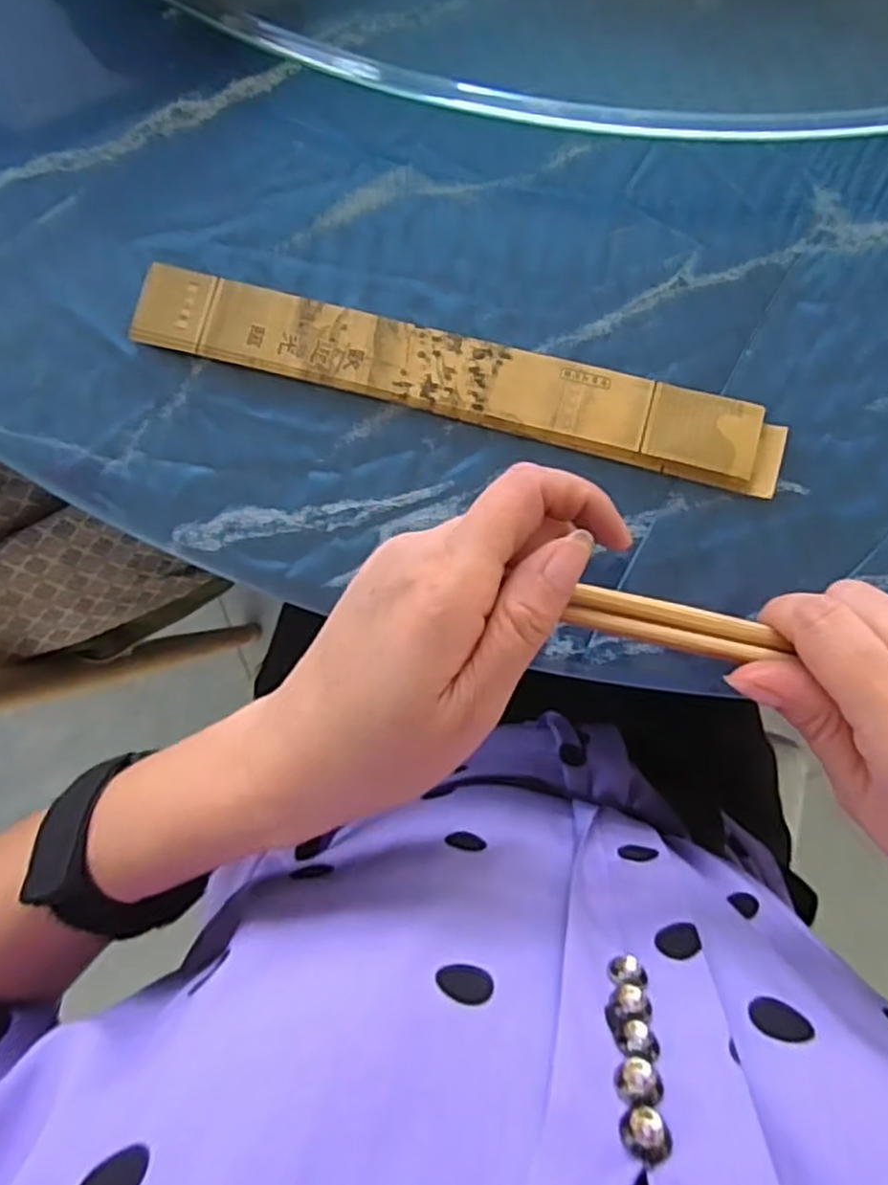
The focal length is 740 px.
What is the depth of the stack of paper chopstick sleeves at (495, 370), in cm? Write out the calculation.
Edges: (139, 296), (781, 457)
Real span ≈ 27.9 cm
Apparent span = √((781 - 139)² + (457 - 296)²) = 662 px
Distance from the camera = focal length × real span / apparent span = 740 × 27.9 / 662 = 31.2 cm
